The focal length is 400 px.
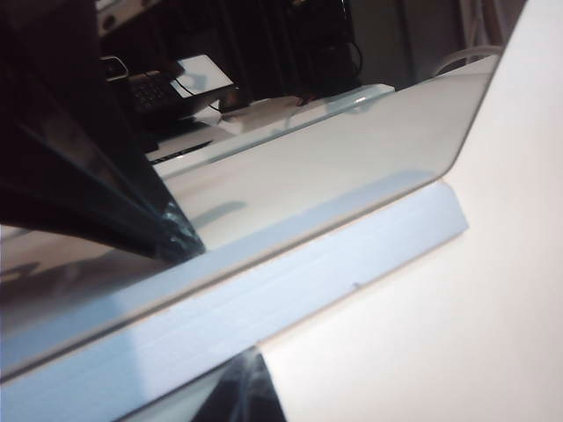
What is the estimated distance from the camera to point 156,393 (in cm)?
10.2

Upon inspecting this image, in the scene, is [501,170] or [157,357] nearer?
[157,357]

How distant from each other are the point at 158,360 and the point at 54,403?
0.083 feet

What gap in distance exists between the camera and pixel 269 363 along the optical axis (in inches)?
4.37

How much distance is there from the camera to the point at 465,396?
0.127 meters

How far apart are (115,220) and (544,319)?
145 mm

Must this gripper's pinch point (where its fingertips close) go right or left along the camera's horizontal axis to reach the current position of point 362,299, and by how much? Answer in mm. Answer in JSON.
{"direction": "right", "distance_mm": 34}

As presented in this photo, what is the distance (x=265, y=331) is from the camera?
0.370ft

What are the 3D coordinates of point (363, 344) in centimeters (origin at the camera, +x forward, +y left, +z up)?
(12.0, -2.3, -4.0)

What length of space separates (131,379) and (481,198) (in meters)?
0.127

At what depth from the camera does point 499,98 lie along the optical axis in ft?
0.501

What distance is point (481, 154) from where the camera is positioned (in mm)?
148

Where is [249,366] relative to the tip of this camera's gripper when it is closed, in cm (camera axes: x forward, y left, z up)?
(-0.6, 0.0, 0.2)

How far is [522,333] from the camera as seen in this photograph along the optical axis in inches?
5.42

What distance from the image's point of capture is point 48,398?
0.096 metres

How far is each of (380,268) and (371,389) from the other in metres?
0.036

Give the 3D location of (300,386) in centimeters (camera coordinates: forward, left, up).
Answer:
(11.2, -0.4, -4.9)

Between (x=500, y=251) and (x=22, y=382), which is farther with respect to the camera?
(x=500, y=251)

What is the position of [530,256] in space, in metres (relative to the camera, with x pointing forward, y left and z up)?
(0.145, -0.088, -0.016)

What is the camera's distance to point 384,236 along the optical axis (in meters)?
0.129

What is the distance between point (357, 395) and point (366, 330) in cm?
1.8

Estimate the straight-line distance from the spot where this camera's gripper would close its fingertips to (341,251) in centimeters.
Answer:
4.3
